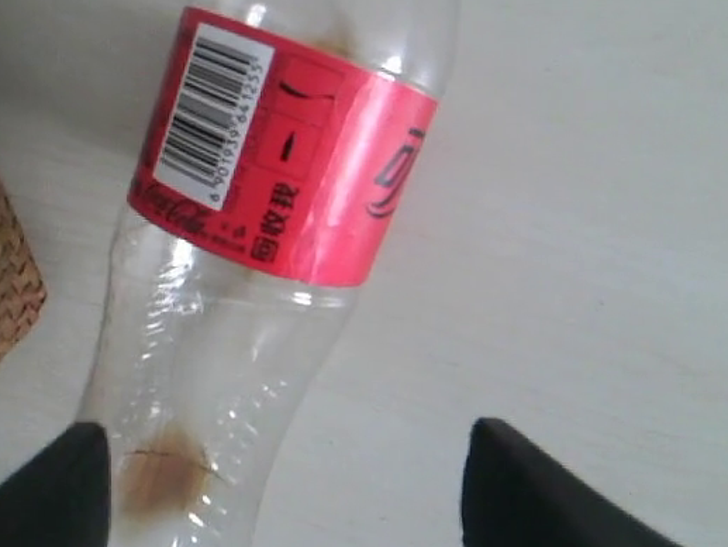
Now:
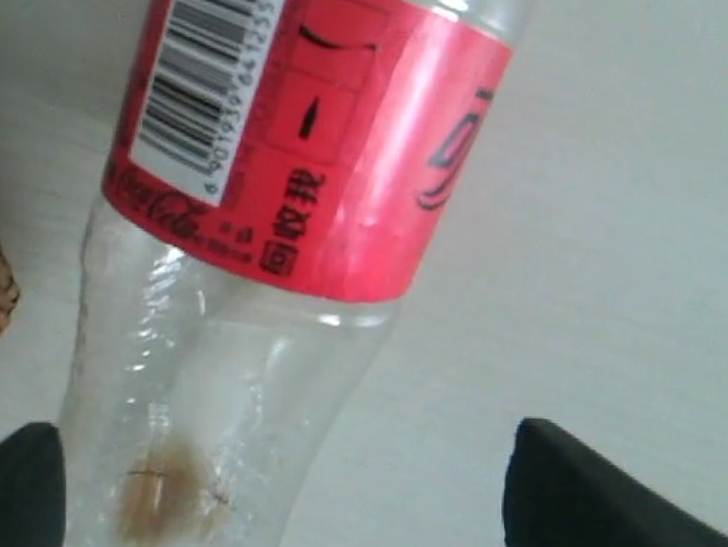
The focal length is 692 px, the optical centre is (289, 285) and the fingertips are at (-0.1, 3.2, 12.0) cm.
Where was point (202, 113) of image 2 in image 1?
[209, 142]
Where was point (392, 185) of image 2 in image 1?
[348, 197]
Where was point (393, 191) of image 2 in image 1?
[349, 201]
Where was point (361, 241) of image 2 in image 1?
[325, 238]
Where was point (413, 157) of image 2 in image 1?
[363, 177]
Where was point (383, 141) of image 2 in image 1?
[341, 165]
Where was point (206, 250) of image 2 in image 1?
[210, 243]
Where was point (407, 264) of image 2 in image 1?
[362, 259]
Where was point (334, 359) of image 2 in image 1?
[306, 335]
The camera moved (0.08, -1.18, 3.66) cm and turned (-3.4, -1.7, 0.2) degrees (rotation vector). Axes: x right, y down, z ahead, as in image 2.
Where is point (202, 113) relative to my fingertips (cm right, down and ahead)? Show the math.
Match in image 1: (209, 142)
Lens distortion: small
Corrected for the turn = (209, 142) rotated by (3.4, 1.7, -0.2) degrees = (228, 99)
Shift in x = 228 - 202 = 26 px
Pixels from centre = 228 - 289 = -61 px
Depth = (focal length * move right - pixels from centre * move ahead) / shift = (692 * 0.08 - (-61) * 3.66) / 26 = (55.36 - (-223.26)) / 26 = 278.62 / 26 = 10.7 cm
Right of the camera = (x - centre x) * depth / focal length = (202 - 289) * 10.7 / 692 = -1.3 cm
Down from the camera = (y - centre y) * depth / focal length = (113 - 285) * 10.7 / 692 = -2.7 cm
From the fingertips = (right, down, depth) - fingertips = (-1.3, -2.7, 10.7) - (-0.1, 3.2, 12.0) = (-1.2, -5.9, -1.3) cm
Would the fingertips close on that exact spot? no
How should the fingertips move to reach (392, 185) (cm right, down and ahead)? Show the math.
Match in image 1: (348, 197)
Lens distortion: small
Corrected for the turn = (348, 197) rotated by (3.4, 1.7, -0.2) degrees = (369, 154)
Shift in y = 154 - 185 = -31 px
Pixels from centre = 154 - 285 = -131 px
Depth = (focal length * move down - pixels from centre * move ahead) / shift = (692 * (-1.18) - (-131) * 3.66) / (-31) = (-816.56 - (-479.46)) / (-31) = -337.1 / (-31) = 10.9 cm
Right of the camera = (x - centre x) * depth / focal length = (392 - 289) * 10.9 / 692 = 1.6 cm
Down from the camera = (y - centre y) * depth / focal length = (185 - 285) * 10.9 / 692 = -1.6 cm
From the fingertips = (right, down, depth) - fingertips = (1.6, -1.6, 10.9) - (-0.1, 3.2, 12.0) = (1.7, -4.8, -1.1) cm
Would the fingertips close on that exact spot? no
